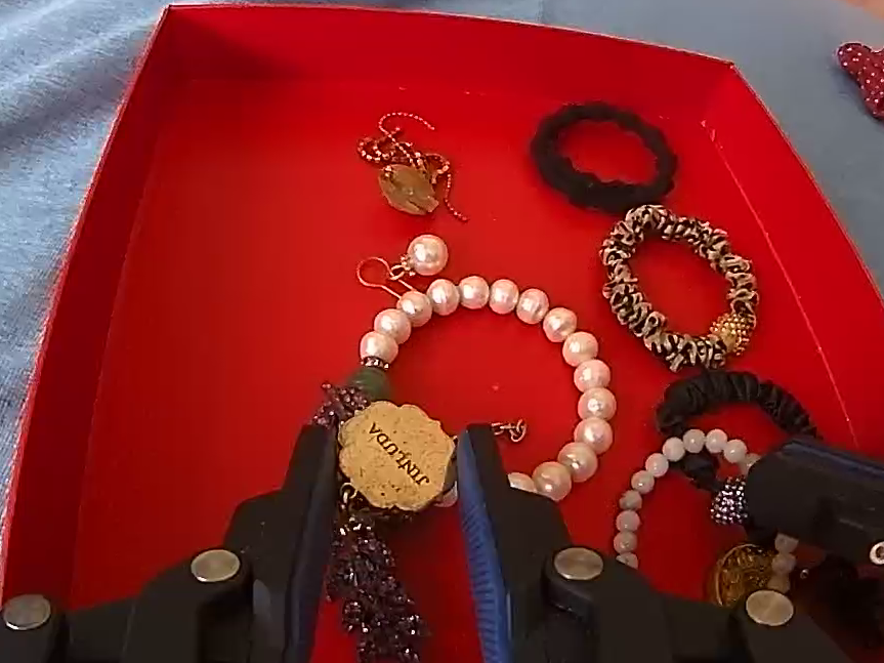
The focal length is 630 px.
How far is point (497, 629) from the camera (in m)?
0.074
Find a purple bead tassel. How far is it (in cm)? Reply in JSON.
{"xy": [378, 596], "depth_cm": 12.1}
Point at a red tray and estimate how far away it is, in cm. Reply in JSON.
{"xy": [220, 233], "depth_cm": 18.3}
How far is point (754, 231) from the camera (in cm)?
21.7
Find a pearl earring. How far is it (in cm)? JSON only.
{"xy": [419, 257], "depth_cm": 17.7}
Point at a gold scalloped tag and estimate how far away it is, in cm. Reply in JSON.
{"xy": [395, 459], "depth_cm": 13.1}
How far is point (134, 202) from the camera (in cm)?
18.1
